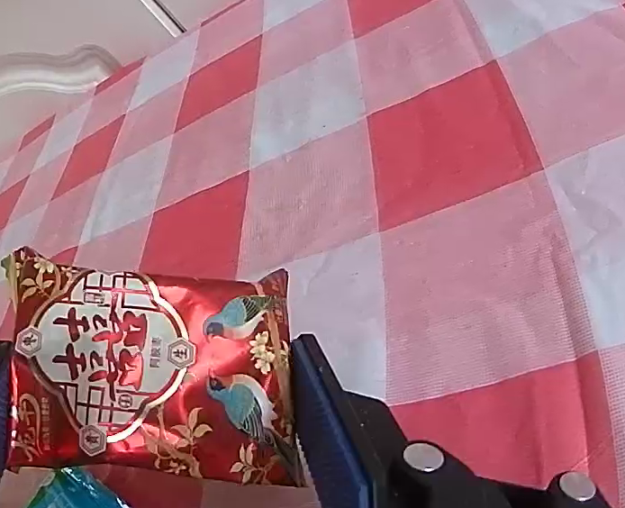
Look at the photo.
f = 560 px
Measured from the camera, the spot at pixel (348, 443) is 3.5 in away.
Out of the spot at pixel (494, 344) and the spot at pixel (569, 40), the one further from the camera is the spot at pixel (569, 40).
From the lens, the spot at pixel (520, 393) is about 4.7 in away.
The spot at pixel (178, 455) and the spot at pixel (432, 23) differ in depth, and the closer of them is the spot at pixel (178, 455).
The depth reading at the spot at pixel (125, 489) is 6.4 in.
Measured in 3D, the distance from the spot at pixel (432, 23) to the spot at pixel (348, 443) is 7.2 in.
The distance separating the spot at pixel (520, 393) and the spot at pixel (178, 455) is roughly 3.0 in.
